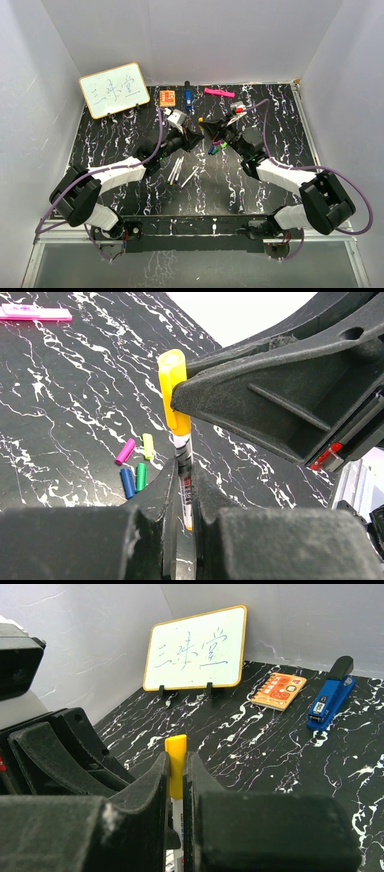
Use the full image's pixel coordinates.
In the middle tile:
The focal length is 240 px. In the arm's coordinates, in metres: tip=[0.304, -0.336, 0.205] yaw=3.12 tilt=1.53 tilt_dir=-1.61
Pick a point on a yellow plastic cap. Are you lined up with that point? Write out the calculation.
Yellow plastic cap: at (173, 382)
Where the gripper would land if it went straight down: (184, 467)
Error right in the image ≈ -0.031 m
Error up in the image ≈ 0.006 m
Image right, in the arm's axes = (cos(yaw), sin(yaw)) = (cos(3.12), sin(3.12)) = (-1.000, 0.022)
Image up, in the arm's axes = (-sin(yaw), cos(yaw)) = (-0.022, -1.000)
Move = error right × image right + error up × image up = -0.031 × (-1.000, 0.022) + 0.006 × (-0.022, -1.000) = (0.031, -0.007) m
Goal = tip + move = (0.304, -0.336) + (0.031, -0.007) = (0.335, -0.343) m
Length of the move = √(0.031² + (-0.007)²) = 0.032 m
Lined up (within 0.02 m)? 0.032 ≥ 0.02, so no
